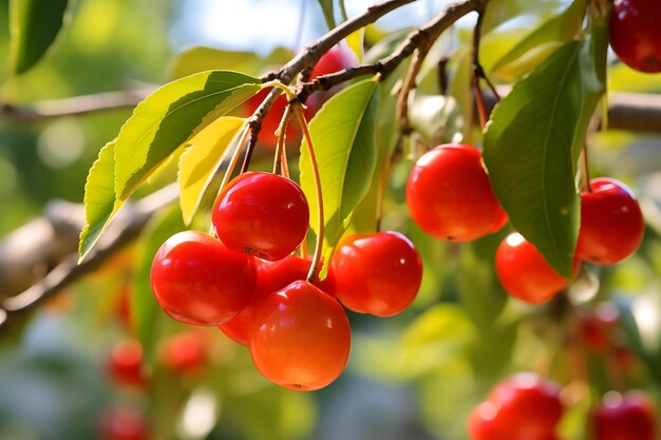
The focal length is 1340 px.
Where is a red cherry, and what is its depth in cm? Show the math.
Location: (267, 286)
Edges: (225, 333), (303, 259)
Apparent size = √((303 − 225)² + (333 − 259)²) = 108 px
True size ≈ 2.2 cm
Depth = focal length × true size ÷ apparent size = 1340 × 2.2 ÷ 108 = 27.3 cm
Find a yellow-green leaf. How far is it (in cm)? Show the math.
Location: (204, 160)
Edges: (184, 221), (226, 116)
Apparent size = √((226 − 184)² + (221 − 116)²) = 113 px
True size ≈ 2.4 cm
Depth = focal length × true size ÷ apparent size = 1340 × 2.4 ÷ 113 = 28.5 cm
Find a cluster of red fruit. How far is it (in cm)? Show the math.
Location: (278, 282)
Edges: (157, 252), (402, 309)
Apparent size = √((402 − 157)² + (309 − 252)²) = 252 px
True size ≈ 5.0 cm
Depth = focal length × true size ÷ apparent size = 1340 × 5.0 ÷ 252 = 26.6 cm
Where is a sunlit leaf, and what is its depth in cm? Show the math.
Location: (545, 147)
Edges: (532, 242), (566, 43)
Apparent size = √((566 − 532)² + (242 − 43)²) = 202 px
True size ≈ 4.2 cm
Depth = focal length × true size ÷ apparent size = 1340 × 4.2 ÷ 202 = 27.9 cm
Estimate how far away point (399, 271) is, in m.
0.29
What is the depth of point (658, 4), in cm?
30.1
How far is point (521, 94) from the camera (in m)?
0.29
